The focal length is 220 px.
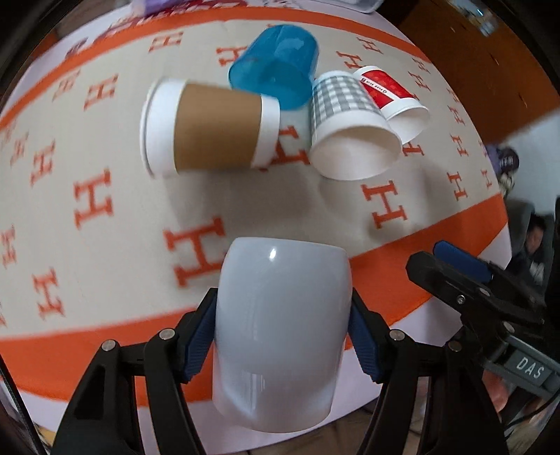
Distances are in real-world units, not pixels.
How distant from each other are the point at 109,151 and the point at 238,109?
0.14 meters

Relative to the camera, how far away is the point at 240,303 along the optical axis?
0.08 metres

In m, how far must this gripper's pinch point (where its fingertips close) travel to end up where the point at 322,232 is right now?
0.07

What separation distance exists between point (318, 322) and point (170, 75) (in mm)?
267

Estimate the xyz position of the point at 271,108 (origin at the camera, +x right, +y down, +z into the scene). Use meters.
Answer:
(-0.005, -0.085, 0.124)

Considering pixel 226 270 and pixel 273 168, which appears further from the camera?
pixel 273 168

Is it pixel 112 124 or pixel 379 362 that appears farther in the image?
pixel 112 124

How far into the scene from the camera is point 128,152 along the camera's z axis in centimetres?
14.7

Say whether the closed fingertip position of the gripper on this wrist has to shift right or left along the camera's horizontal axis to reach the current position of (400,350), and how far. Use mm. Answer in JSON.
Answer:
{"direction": "right", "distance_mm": 44}

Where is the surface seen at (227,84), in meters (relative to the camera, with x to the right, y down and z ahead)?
(-0.053, -0.158, 0.177)

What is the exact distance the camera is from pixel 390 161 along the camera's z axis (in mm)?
151

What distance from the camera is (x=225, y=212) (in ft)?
0.52

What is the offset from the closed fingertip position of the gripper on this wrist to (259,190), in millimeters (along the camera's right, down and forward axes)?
(-15, -72, 37)

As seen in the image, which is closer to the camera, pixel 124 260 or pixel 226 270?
pixel 226 270

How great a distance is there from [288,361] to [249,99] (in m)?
0.15

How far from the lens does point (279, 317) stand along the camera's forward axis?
0.08 metres

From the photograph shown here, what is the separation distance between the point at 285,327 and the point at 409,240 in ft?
0.59

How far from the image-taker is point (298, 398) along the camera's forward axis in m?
0.07

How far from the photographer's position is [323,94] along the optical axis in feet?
0.45

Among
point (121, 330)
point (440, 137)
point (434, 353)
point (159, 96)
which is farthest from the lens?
point (440, 137)

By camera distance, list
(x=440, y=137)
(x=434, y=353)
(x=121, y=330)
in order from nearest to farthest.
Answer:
(x=434, y=353) → (x=121, y=330) → (x=440, y=137)

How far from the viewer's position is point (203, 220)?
155 mm

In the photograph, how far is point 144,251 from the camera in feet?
0.47

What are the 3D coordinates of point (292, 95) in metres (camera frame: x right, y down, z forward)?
(0.012, -0.127, 0.162)

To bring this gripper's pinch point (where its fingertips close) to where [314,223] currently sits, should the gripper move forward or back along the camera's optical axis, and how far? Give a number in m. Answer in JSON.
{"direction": "forward", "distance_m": 0.043}

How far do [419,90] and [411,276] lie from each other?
14.76 inches

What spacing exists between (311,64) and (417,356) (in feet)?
0.75
